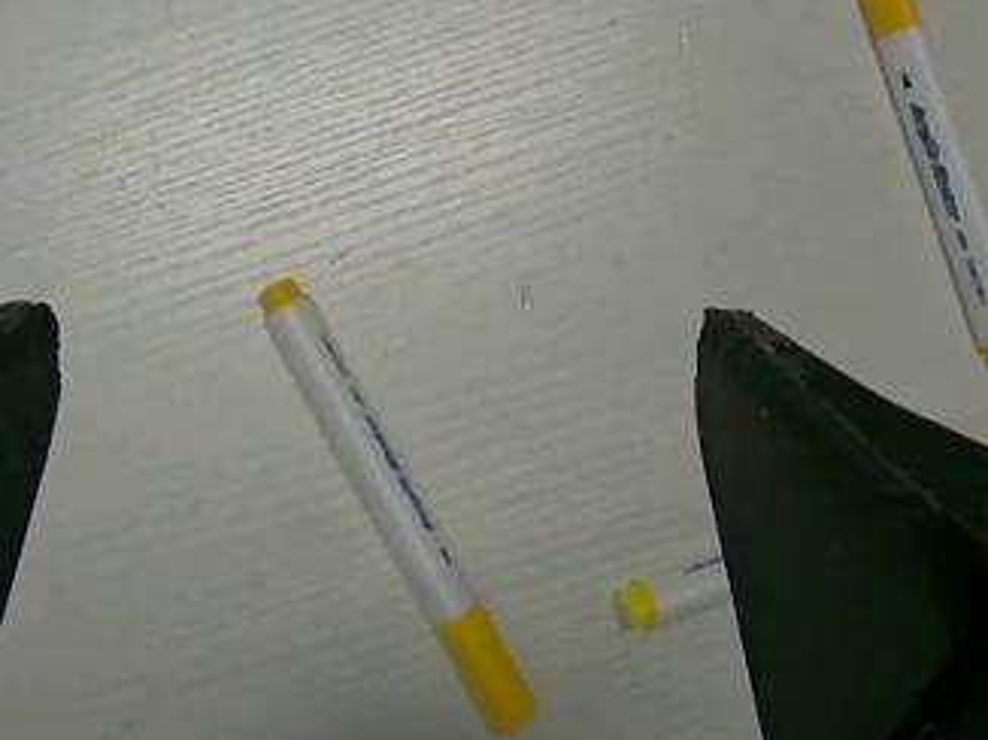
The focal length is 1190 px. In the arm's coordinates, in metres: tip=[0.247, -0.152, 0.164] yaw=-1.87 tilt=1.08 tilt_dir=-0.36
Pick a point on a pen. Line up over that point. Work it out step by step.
Pen: pixel (392, 498)
Going straight down, the gripper lands at: (336, 382)
Offset right in the picture ≈ 0.014 m
Offset up in the picture ≈ -0.028 m
Picture right, in the arm's axes = (cos(yaw), sin(yaw)) = (cos(-1.87), sin(-1.87)) = (-0.295, -0.956)
Picture up, in the arm's axes = (-sin(yaw), cos(yaw)) = (0.956, -0.295)
Move = offset right · picture right + offset up · picture up = 0.014 · (-0.295, -0.956) + (-0.028) · (0.956, -0.295) = (-0.031, -0.005) m
New position = tip + move = (0.247, -0.152) + (-0.031, -0.005) = (0.216, -0.157) m
Length of the move = √((-0.031)² + (-0.005)²) = 0.031 m
Already lined up (within 0.02 m)? 0.031 ≥ 0.02, so no
